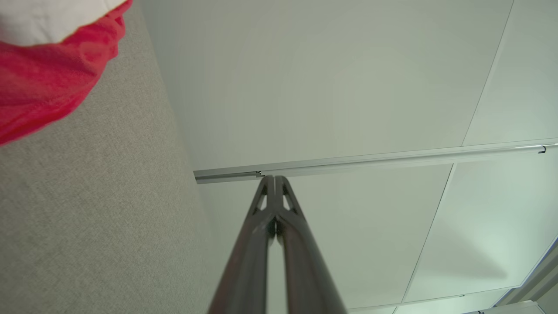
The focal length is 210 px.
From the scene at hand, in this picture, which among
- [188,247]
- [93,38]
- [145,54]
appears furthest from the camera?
[188,247]

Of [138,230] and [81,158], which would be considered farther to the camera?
[138,230]

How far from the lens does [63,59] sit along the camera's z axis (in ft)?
0.405

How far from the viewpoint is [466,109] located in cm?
58.4

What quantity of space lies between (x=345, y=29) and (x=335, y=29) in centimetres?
2.4

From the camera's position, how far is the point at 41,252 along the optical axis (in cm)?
13.4

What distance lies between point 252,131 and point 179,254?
1.134ft

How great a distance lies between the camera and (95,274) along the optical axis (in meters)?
0.173

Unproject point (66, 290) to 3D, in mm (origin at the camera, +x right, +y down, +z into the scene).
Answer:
(-154, 101, 147)

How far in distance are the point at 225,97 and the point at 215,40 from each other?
129 millimetres

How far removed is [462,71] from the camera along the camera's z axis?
0.531m

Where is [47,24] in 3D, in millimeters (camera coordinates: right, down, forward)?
(-114, -63, 98)

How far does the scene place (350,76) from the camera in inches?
20.52

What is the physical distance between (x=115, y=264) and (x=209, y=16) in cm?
47.9

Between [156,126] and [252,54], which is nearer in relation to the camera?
[156,126]

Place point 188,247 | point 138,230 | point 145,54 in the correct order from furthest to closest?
point 188,247 → point 145,54 → point 138,230

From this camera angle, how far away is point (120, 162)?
0.216 m

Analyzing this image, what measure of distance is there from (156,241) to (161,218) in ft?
0.096

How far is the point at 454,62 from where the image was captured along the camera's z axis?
521mm

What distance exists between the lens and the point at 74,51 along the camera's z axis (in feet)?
0.408

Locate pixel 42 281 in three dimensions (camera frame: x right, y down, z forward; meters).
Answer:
(-0.156, 0.085, 0.132)

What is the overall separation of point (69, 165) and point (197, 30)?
1.396ft

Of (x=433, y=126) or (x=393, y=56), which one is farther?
(x=433, y=126)
